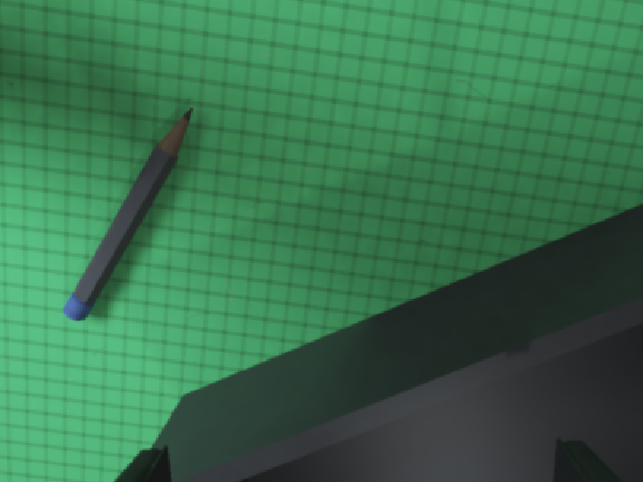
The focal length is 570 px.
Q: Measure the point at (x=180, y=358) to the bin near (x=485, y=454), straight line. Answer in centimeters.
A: about 13.8 cm
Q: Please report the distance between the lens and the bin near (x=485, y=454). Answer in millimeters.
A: about 238 mm
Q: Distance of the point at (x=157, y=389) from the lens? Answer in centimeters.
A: about 24.3 cm
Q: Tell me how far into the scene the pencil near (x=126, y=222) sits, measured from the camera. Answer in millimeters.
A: about 218 mm
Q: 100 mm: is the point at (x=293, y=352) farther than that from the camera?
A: yes
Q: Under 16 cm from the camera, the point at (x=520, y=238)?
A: no
